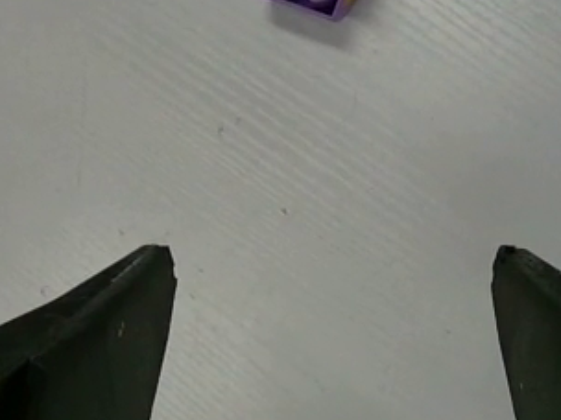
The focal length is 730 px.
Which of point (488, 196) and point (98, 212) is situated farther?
point (98, 212)

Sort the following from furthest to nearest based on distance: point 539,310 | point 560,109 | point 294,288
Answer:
point 294,288
point 560,109
point 539,310

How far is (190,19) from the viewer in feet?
0.86

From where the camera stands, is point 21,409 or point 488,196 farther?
point 488,196

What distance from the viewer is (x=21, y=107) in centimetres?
28.2

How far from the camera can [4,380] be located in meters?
0.08

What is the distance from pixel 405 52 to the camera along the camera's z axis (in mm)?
243

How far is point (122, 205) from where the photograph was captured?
271mm

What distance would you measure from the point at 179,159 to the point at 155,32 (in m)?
0.05

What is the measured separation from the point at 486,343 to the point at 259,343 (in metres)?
0.08

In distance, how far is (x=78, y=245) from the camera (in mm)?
276

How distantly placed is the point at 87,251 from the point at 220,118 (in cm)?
7.1

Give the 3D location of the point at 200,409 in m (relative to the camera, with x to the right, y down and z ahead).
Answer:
(-0.028, 0.071, 0.265)

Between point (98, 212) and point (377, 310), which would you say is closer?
point (377, 310)

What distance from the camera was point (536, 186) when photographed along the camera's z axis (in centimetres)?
23.3

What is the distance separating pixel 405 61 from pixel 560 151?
5.9 centimetres

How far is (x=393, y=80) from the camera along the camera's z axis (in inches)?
9.60

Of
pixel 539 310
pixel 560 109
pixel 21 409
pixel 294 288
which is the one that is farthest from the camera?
pixel 294 288

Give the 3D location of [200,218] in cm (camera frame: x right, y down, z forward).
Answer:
(-2.8, 0.3, 26.3)

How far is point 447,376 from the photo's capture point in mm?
242

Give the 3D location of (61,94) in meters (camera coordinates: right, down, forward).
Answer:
(-0.082, -0.044, 0.277)

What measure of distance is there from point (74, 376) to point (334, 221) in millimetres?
158
